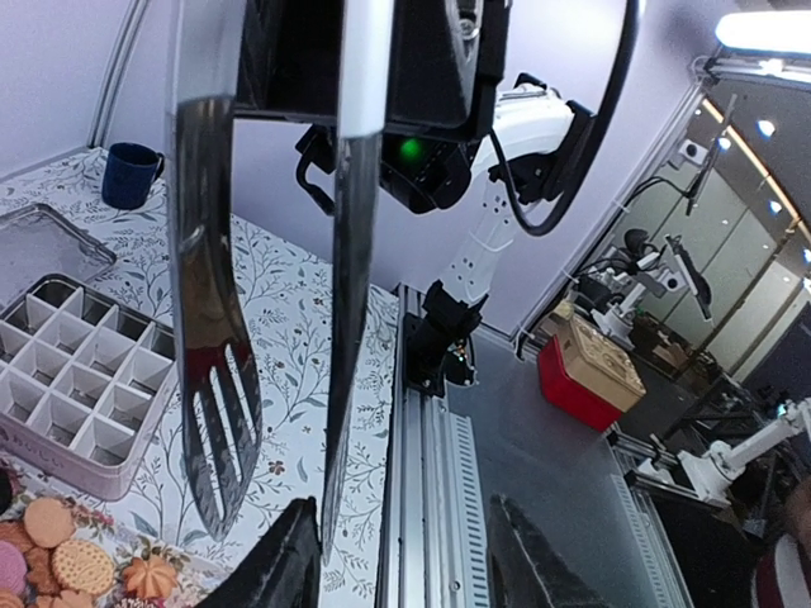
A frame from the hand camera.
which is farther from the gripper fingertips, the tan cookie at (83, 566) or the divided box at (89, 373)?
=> divided box
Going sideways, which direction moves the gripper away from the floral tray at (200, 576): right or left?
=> right
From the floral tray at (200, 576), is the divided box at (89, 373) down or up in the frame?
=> up
